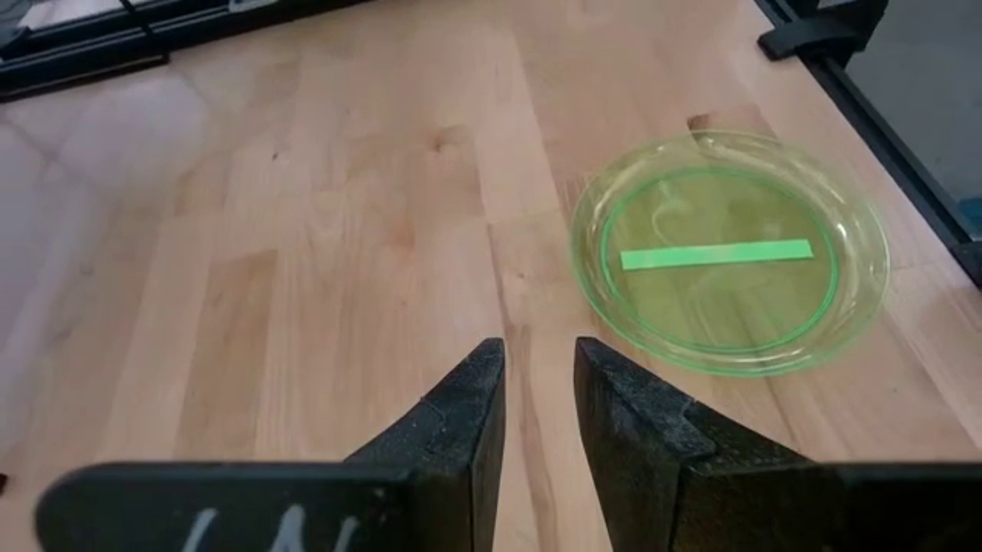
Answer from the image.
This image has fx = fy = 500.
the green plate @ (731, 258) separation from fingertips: 19.9 cm
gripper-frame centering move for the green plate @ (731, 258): right 11.7 cm and down 2.4 cm
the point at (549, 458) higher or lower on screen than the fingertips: lower
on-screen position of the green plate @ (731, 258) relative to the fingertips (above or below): above
